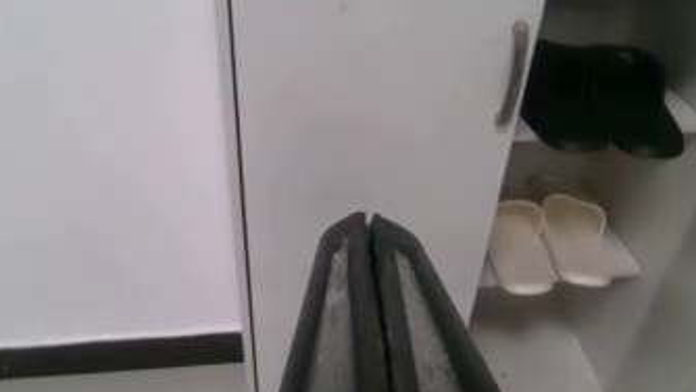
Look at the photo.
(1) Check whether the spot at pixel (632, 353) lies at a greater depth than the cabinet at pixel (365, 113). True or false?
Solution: True.
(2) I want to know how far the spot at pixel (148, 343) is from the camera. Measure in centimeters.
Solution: 107.3 cm.
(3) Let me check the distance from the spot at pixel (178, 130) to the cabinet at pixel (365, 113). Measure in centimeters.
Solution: 37.7 cm.
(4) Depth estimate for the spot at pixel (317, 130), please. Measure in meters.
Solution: 0.570 m.
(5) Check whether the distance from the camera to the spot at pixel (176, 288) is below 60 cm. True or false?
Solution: False.
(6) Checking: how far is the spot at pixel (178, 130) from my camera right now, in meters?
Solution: 0.869 m.
